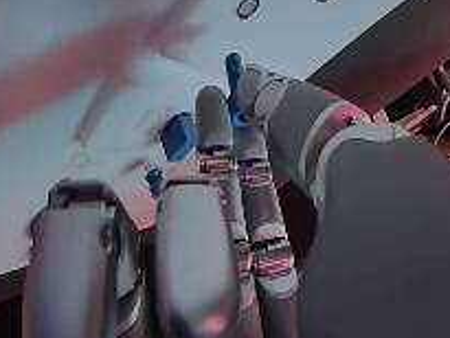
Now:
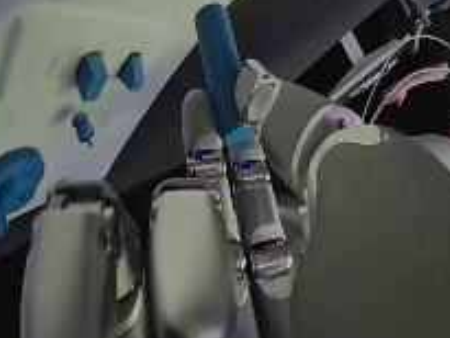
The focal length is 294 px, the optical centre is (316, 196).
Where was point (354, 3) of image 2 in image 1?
[400, 81]
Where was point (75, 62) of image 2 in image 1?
[165, 120]
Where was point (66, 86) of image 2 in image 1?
[151, 141]
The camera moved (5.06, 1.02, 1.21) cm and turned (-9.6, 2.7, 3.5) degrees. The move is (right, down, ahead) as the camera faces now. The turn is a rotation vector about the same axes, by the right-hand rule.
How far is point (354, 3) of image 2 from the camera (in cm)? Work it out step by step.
Same point in image 1: (400, 81)
Lens distortion: too large to triangulate
Depth ~ 47.8 cm
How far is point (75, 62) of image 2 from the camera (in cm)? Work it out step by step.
Same point in image 1: (165, 120)
Lens distortion: too large to triangulate
Depth ~ 14.9 cm
